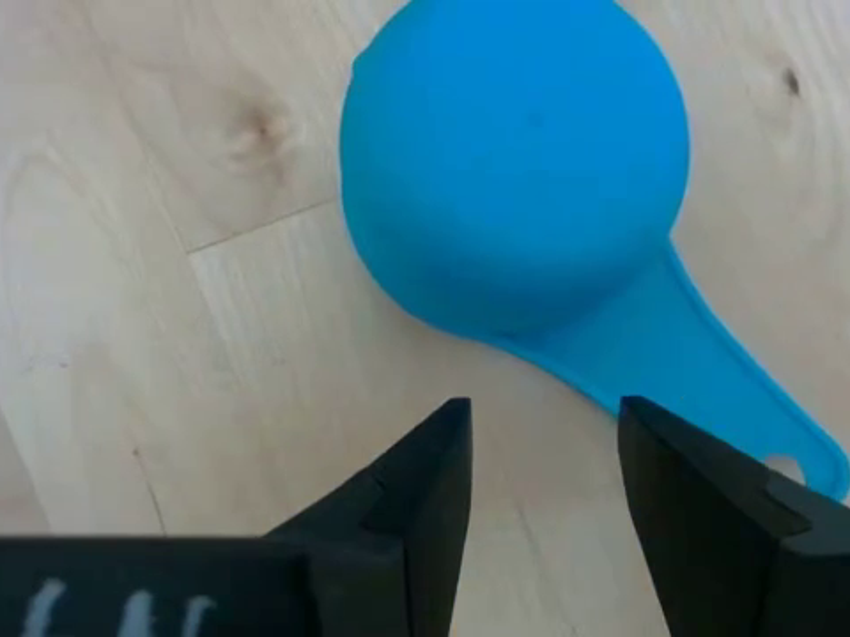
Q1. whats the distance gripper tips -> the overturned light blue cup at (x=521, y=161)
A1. About 1.9in.

